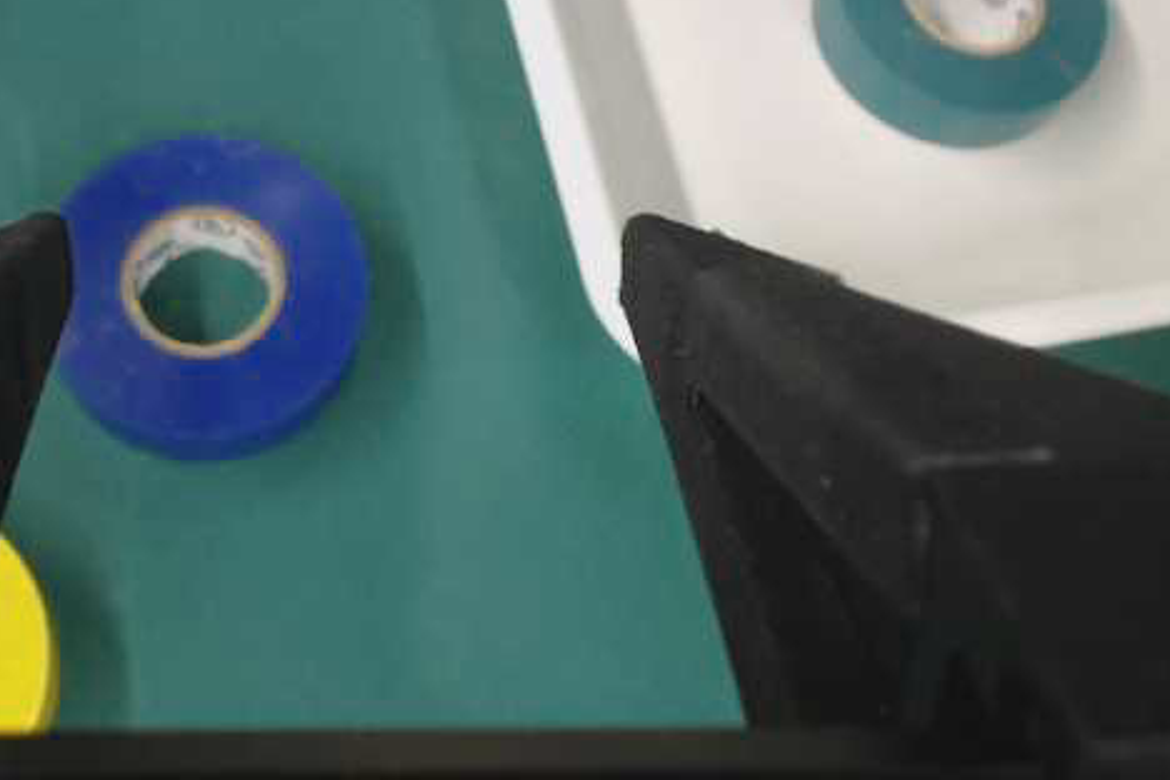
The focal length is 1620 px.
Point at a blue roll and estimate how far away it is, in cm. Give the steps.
Pixel: (238, 198)
Endpoints: (208, 456), (218, 141)
Size in pixels = sqrt((218 - 208)^2 + (456 - 141)^2) = 315 px
Physical size ≈ 7.5 cm
Depth = focal length * physical size / size in pixels = 1620 * 7.5 / 315 = 38.6 cm
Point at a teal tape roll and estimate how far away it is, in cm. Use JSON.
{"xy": [961, 6], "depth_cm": 42.1}
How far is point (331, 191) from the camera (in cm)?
38.1
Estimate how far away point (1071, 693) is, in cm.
7.7
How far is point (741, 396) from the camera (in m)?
0.120
